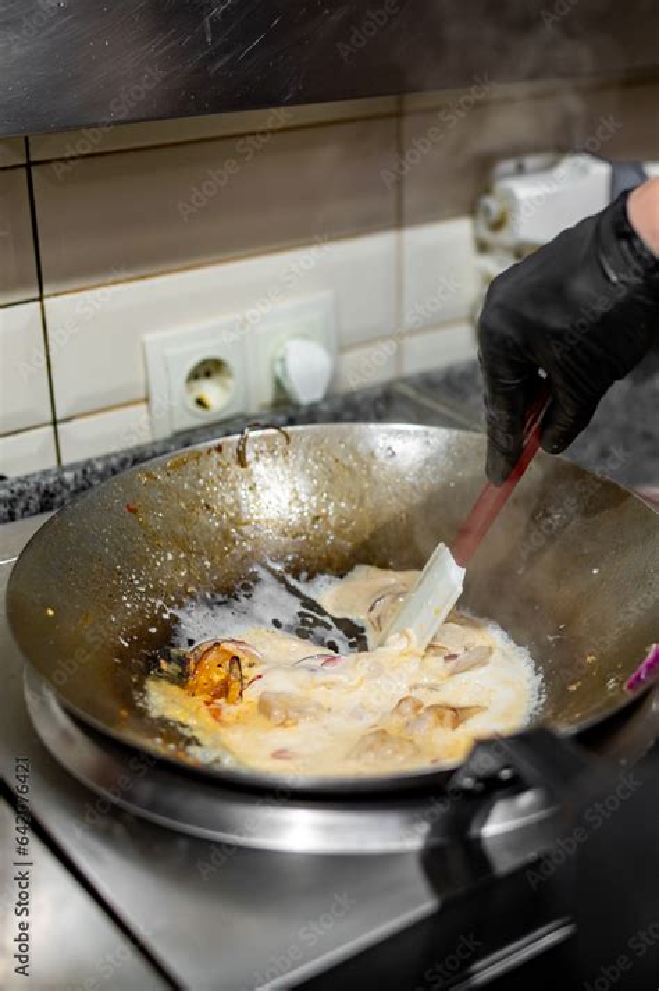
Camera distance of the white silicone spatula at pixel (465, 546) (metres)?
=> 1.054 metres
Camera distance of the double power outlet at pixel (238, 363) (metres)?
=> 1.260 metres
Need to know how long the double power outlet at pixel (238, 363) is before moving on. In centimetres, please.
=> 14.2 centimetres
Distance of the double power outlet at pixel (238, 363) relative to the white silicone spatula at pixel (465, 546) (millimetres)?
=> 283 millimetres
